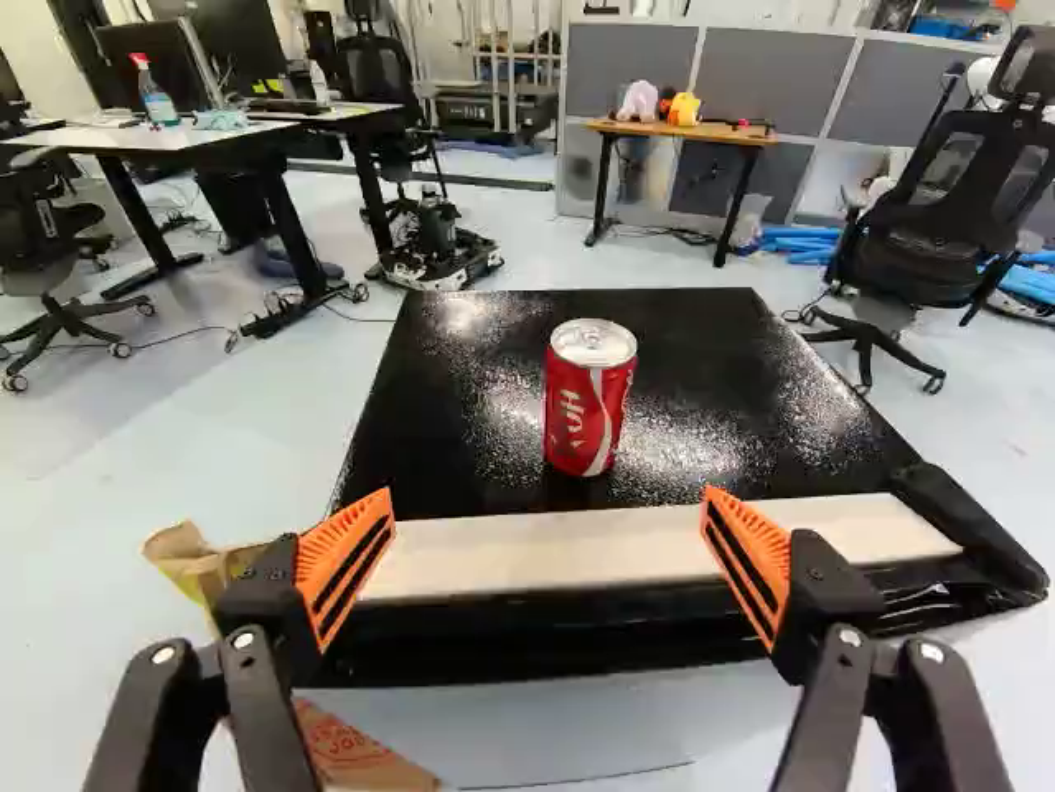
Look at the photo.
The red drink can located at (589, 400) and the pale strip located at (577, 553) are 0.099 m apart.
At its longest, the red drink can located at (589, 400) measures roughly 0.116 m.
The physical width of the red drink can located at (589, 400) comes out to 0.057 m.
